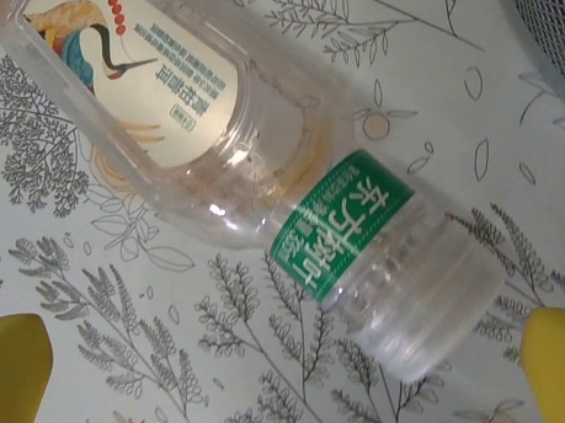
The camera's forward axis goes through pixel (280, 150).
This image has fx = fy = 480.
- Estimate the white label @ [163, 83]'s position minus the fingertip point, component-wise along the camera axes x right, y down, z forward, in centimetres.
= (-3.1, -5.3, 3.0)
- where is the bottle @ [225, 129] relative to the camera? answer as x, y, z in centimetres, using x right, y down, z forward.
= (-1.3, -0.5, 11.7)
